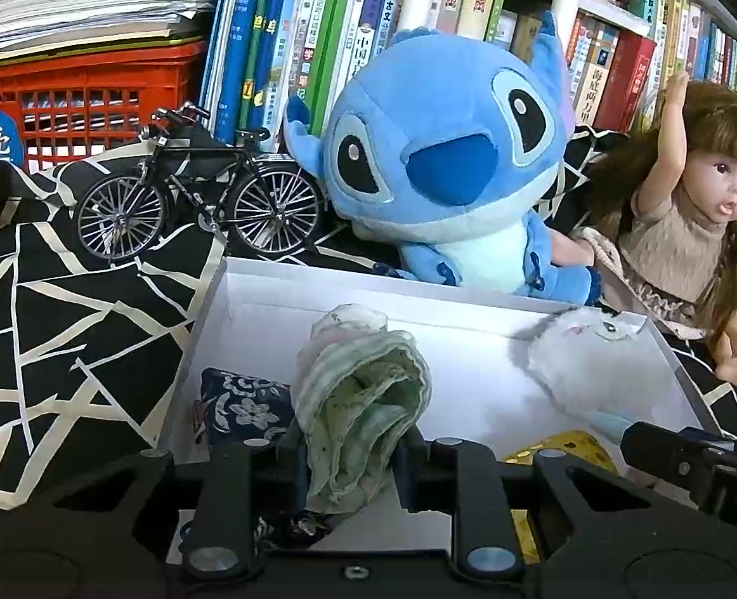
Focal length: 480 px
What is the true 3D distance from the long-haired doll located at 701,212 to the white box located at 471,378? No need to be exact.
Somewhere around 10 inches.
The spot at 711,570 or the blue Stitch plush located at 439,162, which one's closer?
The spot at 711,570 is in front.
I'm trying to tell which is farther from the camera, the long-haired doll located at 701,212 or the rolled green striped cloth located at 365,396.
the long-haired doll
